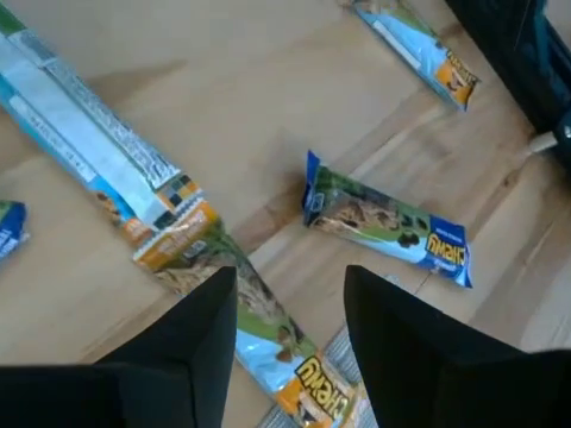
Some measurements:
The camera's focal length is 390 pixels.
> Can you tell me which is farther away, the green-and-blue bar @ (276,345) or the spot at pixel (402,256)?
The spot at pixel (402,256) is the more distant one.
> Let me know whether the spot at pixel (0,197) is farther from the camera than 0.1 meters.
Yes
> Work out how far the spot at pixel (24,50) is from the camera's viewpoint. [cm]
Close to 15.4 centimeters.
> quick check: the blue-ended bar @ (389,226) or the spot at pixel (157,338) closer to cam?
That would be the spot at pixel (157,338).
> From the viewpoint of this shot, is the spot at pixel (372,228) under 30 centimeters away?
Yes
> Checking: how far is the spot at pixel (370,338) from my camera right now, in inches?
Depth: 3.3 inches.
